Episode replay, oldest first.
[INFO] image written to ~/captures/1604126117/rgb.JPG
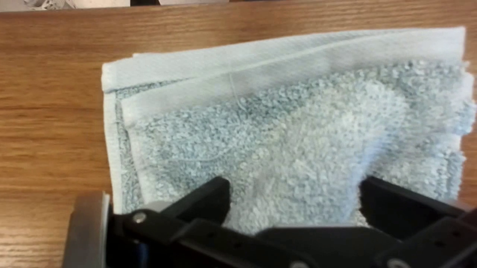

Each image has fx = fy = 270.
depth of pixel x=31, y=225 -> Roughly 14.4 centimetres.
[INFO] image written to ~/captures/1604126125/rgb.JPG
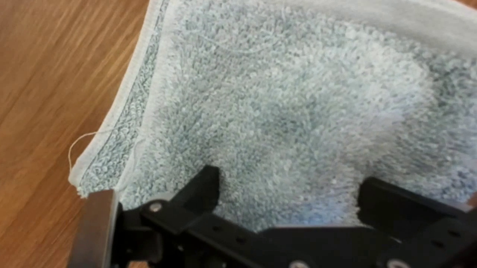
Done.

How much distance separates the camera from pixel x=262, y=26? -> Roughly 13.9 centimetres.
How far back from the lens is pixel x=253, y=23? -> Roughly 14.0 centimetres.
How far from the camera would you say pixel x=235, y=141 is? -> Roughly 14.8 centimetres.
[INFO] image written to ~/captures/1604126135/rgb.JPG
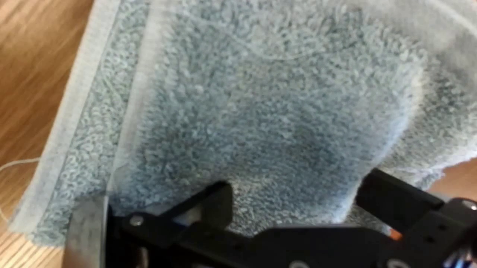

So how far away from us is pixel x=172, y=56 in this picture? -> Roughly 10.1 centimetres.
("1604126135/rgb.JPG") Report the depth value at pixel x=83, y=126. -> Roughly 10.4 centimetres.
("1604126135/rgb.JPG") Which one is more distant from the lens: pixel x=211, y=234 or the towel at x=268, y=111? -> The towel at x=268, y=111.
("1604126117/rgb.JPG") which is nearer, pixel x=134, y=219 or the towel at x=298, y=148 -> Pixel x=134, y=219.
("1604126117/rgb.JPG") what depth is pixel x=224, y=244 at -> Roughly 7.8 centimetres.
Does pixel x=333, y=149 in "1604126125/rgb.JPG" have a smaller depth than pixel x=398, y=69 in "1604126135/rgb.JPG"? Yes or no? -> No.
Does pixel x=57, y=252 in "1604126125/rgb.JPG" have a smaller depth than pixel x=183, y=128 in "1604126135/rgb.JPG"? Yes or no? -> No.
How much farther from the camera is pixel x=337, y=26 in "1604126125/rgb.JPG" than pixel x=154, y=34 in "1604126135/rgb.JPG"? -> 3.5 centimetres.
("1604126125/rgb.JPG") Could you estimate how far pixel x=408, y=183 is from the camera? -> Roughly 13.7 centimetres.
